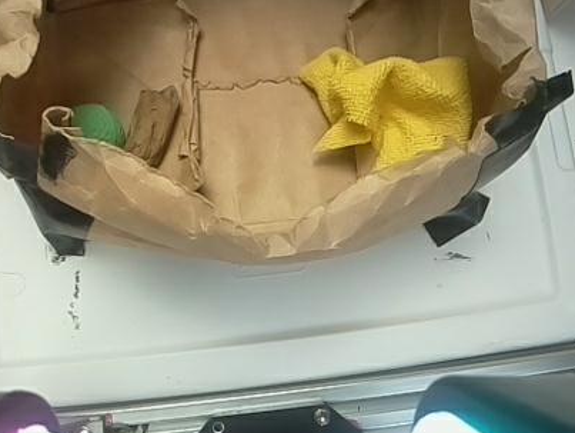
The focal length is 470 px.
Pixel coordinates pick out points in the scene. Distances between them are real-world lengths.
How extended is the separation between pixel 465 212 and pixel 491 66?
8.4 cm

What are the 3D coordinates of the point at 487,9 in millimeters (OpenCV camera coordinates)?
(86, -89, 214)

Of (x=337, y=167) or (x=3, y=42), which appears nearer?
(x=3, y=42)

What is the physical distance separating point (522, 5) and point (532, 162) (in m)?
0.132

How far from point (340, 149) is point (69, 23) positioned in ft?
0.627

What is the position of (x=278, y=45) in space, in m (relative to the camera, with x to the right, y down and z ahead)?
(-0.005, -0.110, 0.312)

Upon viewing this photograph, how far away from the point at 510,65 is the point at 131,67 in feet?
0.690

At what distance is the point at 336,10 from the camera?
31.9cm

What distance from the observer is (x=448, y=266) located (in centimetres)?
30.0

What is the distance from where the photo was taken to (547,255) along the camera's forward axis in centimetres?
30.9

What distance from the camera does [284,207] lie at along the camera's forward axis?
0.292 meters

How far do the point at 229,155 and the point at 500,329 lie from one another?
197 mm

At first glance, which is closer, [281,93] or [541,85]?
[541,85]

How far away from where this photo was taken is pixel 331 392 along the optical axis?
0.279 m

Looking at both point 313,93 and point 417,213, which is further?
point 313,93

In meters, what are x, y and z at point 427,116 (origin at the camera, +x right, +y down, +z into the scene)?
(0.077, -0.055, 0.273)

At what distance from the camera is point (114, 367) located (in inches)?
10.46

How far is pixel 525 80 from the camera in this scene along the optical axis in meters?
0.199

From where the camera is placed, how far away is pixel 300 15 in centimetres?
31.6

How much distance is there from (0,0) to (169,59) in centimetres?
12.0

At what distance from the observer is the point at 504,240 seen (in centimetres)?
30.7
